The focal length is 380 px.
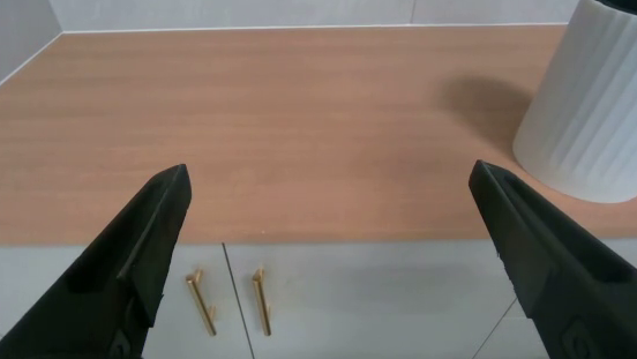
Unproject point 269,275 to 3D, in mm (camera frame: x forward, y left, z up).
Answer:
(463, 62, -119)

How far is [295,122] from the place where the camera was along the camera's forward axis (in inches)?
22.10

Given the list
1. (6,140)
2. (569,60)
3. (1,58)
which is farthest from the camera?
(1,58)

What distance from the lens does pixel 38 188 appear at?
44.0 cm

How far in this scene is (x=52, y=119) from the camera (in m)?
0.557

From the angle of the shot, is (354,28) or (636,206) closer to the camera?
(636,206)

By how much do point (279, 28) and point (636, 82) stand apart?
2.241 feet

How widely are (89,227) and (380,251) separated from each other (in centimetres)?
32.1

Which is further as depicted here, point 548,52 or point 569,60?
point 548,52

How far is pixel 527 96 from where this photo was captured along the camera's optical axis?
638 mm

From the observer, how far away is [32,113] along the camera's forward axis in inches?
22.33

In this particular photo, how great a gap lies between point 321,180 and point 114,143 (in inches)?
11.60

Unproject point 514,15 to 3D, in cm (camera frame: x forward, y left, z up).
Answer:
(87.4, -44.2, 37.1)

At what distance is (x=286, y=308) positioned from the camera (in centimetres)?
53.3

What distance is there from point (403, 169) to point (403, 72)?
0.952 feet

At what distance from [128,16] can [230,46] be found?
253 millimetres

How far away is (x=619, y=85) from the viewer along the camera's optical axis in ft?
1.216

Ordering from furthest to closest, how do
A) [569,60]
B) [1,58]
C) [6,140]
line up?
[1,58] > [6,140] > [569,60]

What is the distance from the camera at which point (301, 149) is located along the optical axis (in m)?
0.511

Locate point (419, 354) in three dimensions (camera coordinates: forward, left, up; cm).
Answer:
(69.9, -18.9, -33.0)

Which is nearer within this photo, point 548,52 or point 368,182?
point 368,182

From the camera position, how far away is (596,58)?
14.91 inches

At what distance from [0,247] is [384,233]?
40.8 centimetres
